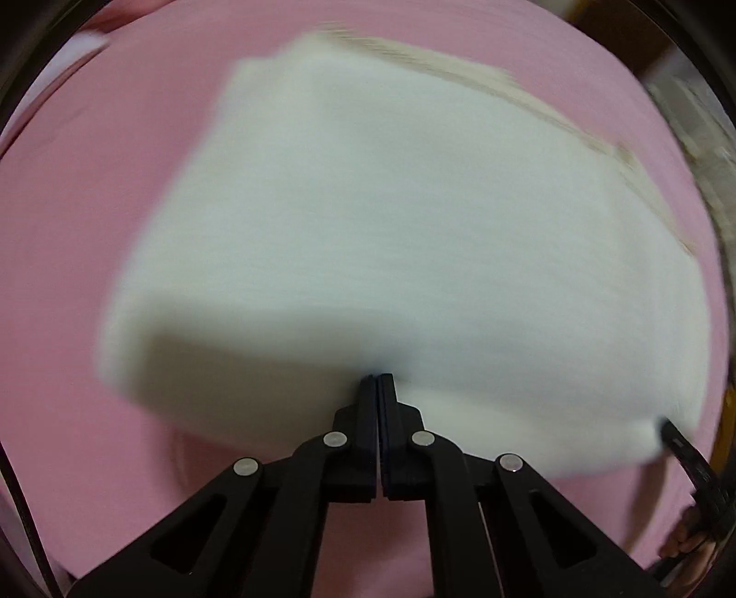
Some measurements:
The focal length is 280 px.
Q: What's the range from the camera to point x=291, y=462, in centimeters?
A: 6.8 cm
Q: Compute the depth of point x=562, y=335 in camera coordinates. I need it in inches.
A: 5.5 in
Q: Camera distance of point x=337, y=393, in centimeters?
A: 12.1 cm
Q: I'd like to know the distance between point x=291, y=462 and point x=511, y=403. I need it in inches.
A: 4.8 in
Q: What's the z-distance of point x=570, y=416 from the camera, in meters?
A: 0.141 m
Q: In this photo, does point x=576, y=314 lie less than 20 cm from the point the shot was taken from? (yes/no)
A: yes
